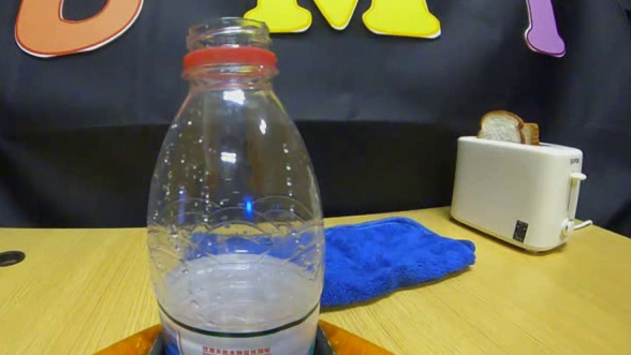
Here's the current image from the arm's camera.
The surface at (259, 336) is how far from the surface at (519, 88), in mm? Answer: Approximately 648 mm
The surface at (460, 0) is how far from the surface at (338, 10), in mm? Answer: Approximately 240 mm
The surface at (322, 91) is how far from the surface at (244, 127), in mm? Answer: Approximately 400 mm
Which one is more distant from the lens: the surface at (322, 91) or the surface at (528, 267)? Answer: The surface at (322, 91)
